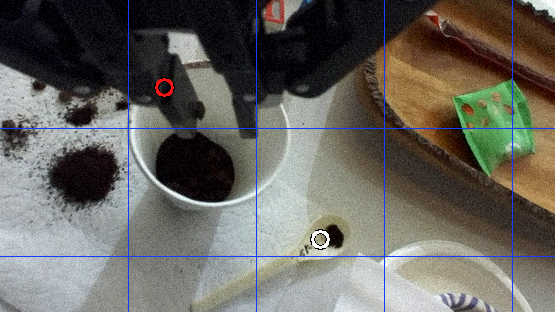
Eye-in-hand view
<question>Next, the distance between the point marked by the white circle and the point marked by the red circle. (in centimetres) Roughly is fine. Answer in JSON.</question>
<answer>{"result_cm": 22}</answer>
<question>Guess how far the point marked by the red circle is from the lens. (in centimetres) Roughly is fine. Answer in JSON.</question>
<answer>{"result_cm": 14}</answer>
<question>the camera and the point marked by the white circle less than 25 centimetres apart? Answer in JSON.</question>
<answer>{"result": false}</answer>
